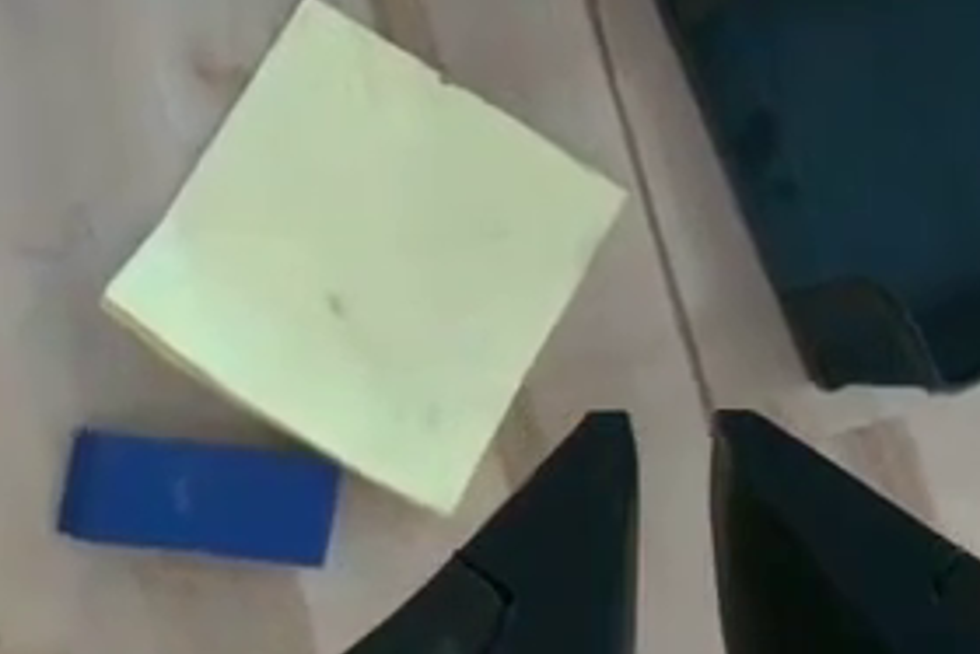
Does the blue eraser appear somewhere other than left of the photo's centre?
no
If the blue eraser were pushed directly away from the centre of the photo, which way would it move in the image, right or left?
left
